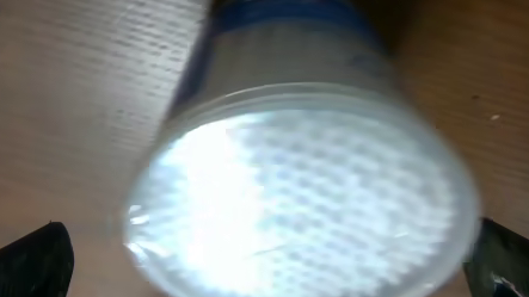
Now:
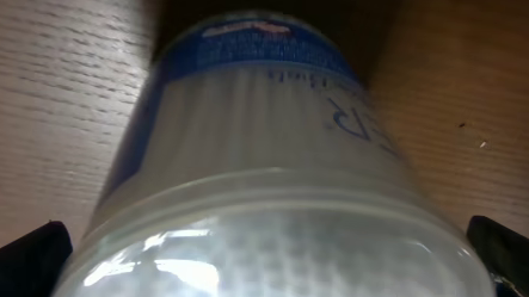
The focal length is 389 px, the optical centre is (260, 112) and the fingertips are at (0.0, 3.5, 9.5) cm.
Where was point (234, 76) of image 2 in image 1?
[273, 28]
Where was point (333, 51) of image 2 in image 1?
[357, 15]
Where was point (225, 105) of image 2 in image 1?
[265, 46]
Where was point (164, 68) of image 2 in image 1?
[216, 23]
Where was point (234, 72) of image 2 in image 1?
[273, 24]
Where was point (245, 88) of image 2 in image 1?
[282, 39]
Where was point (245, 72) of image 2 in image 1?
[282, 25]
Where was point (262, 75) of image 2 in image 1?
[297, 30]
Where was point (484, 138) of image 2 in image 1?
[495, 111]
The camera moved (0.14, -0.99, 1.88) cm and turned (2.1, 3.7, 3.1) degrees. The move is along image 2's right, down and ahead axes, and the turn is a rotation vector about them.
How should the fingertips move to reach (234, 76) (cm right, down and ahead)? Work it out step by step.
Same point in image 1: (273, 28)
Lens distortion: small
Without the rotation = (273, 28) rotated by (-2.1, -3.7, -3.1) degrees = (244, 43)
Shift in y = 43 - 76 = -33 px
Pixels from centre = 43 - 112 = -69 px
Depth = (focal length * move down - pixels from centre * move ahead) / shift = (389 * (-0.99) - (-69) * 1.88) / (-33) = (-385.11 - (-129.72)) / (-33) = -255.39 / (-33) = 7.7 cm
Right of the camera = (x - centre x) * depth / focal length = (234 - 260) * 7.7 / 389 = -0.5 cm
Down from the camera = (y - centre y) * depth / focal length = (76 - 112) * 7.7 / 389 = -0.7 cm
Offset = (right, down, depth) - fingertips = (-0.5, -0.7, 7.7) - (0.0, 3.5, 9.5) = (-0.5, -4.2, -1.8) cm
Between the fingers? no
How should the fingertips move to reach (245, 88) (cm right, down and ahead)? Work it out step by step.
Same point in image 1: (282, 39)
Lens distortion: small
Without the rotation = (282, 39) rotated by (-2.1, -3.7, -3.1) degrees = (253, 53)
Shift in y = 53 - 88 = -35 px
Pixels from centre = 53 - 112 = -59 px
Depth = (focal length * move down - pixels from centre * move ahead) / shift = (389 * (-0.99) - (-59) * 1.88) / (-35) = (-385.11 - (-110.92)) / (-35) = -274.19 / (-35) = 7.8 cm
Right of the camera = (x - centre x) * depth / focal length = (245 - 260) * 7.8 / 389 = -0.3 cm
Down from the camera = (y - centre y) * depth / focal length = (88 - 112) * 7.8 / 389 = -0.5 cm
Offset = (right, down, depth) - fingertips = (-0.3, -0.5, 7.8) - (0.0, 3.5, 9.5) = (-0.3, -4.0, -1.7) cm
Between the fingers? no
